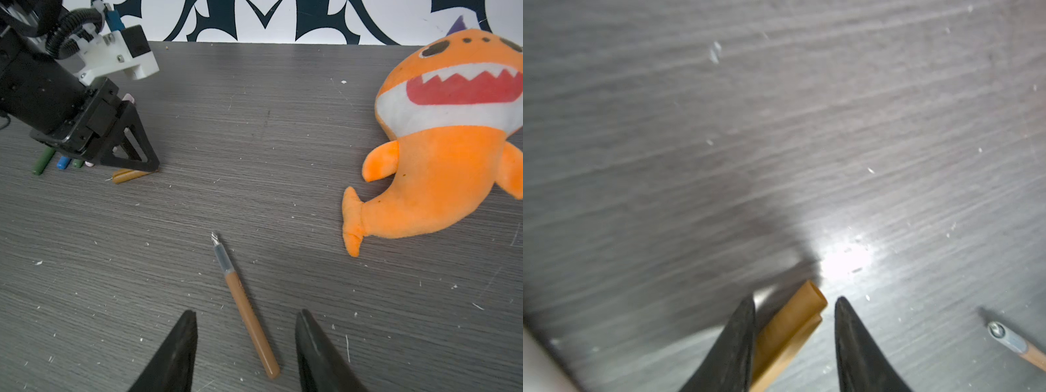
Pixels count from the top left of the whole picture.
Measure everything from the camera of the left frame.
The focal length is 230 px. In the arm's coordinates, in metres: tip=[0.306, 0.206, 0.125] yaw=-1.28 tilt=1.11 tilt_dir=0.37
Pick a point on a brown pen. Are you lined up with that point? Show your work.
Brown pen: at (239, 294)
Spot straight below the gripper: (266, 343)
Gap right in the picture ≈ -0.021 m
Gap up in the picture ≈ 0.034 m
Picture right, in the arm's axes = (cos(yaw), sin(yaw)) = (cos(-1.28), sin(-1.28)) = (0.287, -0.958)
Picture up, in the arm's axes = (-sin(yaw), cos(yaw)) = (0.958, 0.287)
Move = gap right × picture right + gap up × picture up = -0.021 × (0.287, -0.958) + 0.034 × (0.958, 0.287) = (0.027, 0.030) m
New position = tip + move = (0.306, 0.206) + (0.027, 0.030) = (0.333, 0.236) m
Length of the move = √(0.027² + 0.030²) = 0.040 m
Lined up (within 0.02 m)? 0.040 ≥ 0.02, so no
